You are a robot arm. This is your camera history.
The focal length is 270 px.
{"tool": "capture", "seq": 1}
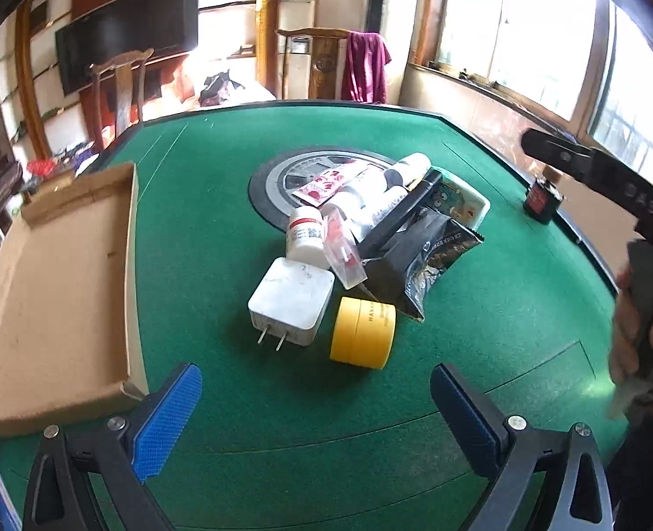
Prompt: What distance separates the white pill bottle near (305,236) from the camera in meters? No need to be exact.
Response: 0.19

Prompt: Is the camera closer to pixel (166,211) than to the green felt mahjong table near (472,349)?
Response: No.

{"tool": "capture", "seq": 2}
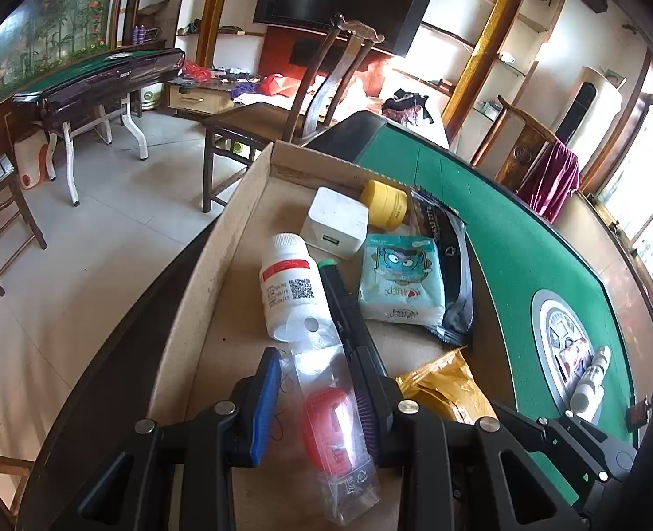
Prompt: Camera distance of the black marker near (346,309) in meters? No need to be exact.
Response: 0.15

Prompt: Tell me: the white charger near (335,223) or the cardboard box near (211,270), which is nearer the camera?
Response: cardboard box

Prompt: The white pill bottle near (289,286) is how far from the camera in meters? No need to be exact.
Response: 0.13

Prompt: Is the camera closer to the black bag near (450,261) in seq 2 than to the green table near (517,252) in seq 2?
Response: Yes.

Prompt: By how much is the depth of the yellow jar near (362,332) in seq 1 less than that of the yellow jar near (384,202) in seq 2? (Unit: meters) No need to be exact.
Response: 0.08

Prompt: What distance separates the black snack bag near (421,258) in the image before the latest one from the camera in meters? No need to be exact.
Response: 0.19

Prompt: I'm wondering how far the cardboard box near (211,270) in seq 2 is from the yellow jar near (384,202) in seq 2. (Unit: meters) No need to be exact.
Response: 0.15

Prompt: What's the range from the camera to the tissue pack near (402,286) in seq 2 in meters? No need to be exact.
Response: 0.17

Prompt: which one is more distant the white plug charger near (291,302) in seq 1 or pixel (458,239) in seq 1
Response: pixel (458,239) in seq 1

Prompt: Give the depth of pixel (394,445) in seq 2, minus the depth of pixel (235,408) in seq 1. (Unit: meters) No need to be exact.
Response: -0.07

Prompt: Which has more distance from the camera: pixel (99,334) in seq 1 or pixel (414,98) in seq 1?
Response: pixel (414,98) in seq 1

